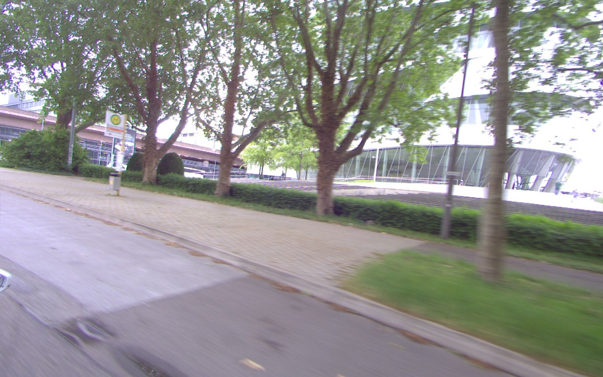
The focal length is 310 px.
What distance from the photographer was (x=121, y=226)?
8.03m

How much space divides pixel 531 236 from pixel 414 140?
6979 millimetres

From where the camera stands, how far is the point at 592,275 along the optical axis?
855 centimetres

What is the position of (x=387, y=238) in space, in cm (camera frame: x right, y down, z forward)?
(291, 138, 1073)

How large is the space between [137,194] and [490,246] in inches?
641

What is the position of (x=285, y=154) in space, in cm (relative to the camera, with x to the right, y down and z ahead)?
(-221, -516, 3883)

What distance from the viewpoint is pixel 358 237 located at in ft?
32.6

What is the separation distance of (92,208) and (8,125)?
324ft

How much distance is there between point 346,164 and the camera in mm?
15075

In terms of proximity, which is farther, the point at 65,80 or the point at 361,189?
the point at 361,189

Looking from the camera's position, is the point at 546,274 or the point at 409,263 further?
the point at 546,274

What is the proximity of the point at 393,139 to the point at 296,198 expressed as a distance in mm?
5904

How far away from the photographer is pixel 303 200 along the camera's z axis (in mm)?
16479

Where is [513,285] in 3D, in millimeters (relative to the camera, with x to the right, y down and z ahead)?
(4045, 1635, 5938)

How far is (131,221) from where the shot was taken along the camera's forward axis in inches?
312

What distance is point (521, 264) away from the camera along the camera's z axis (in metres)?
8.78

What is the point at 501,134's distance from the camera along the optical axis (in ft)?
17.2

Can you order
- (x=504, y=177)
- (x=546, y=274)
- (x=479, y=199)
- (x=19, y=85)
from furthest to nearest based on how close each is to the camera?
(x=19, y=85) > (x=479, y=199) > (x=546, y=274) > (x=504, y=177)

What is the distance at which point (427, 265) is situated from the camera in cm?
652

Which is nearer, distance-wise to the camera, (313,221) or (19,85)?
(313,221)

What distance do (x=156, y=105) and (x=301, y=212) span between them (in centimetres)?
1416

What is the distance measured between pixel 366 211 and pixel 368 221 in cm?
66

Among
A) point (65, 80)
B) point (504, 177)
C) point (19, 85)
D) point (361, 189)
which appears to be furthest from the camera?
point (19, 85)
